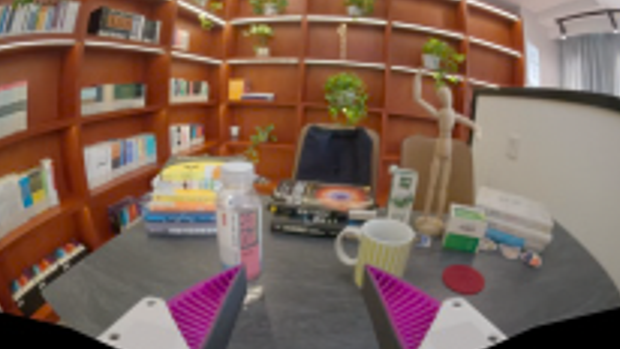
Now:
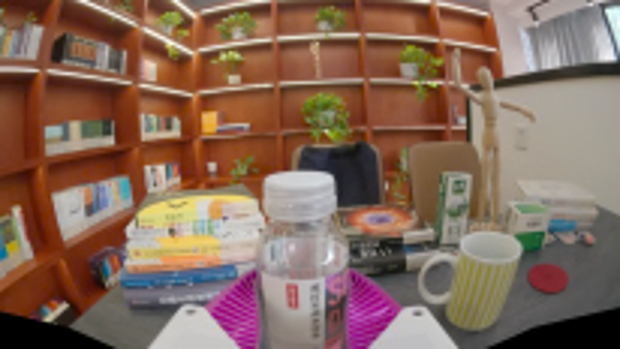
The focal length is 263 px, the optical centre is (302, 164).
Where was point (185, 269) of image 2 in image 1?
[190, 211]
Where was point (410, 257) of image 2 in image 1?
[349, 228]
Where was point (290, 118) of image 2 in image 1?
[312, 93]
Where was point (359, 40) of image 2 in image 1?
[386, 27]
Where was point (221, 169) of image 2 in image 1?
[242, 134]
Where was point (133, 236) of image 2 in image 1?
[158, 186]
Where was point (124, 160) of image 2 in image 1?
[152, 120]
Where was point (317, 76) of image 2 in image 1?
[341, 57]
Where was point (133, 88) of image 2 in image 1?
[166, 56]
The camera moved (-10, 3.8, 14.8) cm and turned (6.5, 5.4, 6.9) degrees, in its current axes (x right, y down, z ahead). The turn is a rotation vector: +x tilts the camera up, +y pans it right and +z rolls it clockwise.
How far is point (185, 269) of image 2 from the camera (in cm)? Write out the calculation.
In image 1: (190, 211)
Lens distortion: too large to triangulate
Depth by eye ~ 31.7 cm
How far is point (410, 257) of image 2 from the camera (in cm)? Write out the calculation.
In image 1: (349, 228)
Lens distortion: too large to triangulate
Depth by eye ~ 35.8 cm
